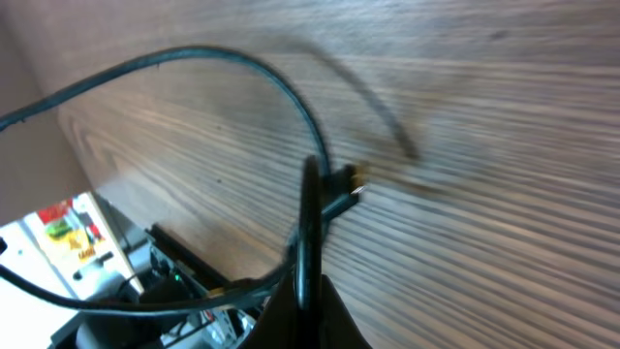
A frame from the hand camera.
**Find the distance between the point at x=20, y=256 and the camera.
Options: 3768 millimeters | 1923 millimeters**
1923 millimeters

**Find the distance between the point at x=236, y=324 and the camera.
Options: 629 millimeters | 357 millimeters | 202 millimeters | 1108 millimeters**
357 millimeters

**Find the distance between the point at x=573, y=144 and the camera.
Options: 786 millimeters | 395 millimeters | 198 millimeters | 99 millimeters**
99 millimeters

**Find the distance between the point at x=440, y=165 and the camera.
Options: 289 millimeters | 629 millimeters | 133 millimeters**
133 millimeters

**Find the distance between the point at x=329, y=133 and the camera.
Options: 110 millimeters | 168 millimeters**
168 millimeters

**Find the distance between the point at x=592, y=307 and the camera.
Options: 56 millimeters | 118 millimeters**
118 millimeters

